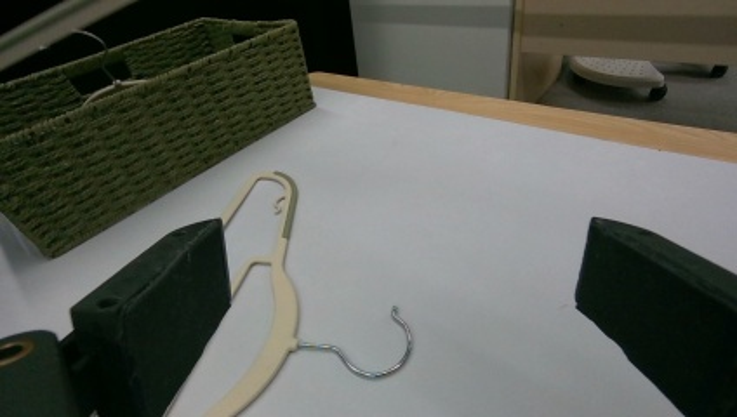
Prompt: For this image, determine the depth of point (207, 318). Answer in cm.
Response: 8.1 centimetres

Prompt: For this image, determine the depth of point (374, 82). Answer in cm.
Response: 65.2 centimetres

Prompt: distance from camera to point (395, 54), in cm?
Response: 170.7 centimetres

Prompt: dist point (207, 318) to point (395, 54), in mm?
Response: 1785 millimetres

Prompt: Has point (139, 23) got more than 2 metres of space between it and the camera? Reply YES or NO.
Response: NO

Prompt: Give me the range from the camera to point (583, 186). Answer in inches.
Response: 13.2 inches

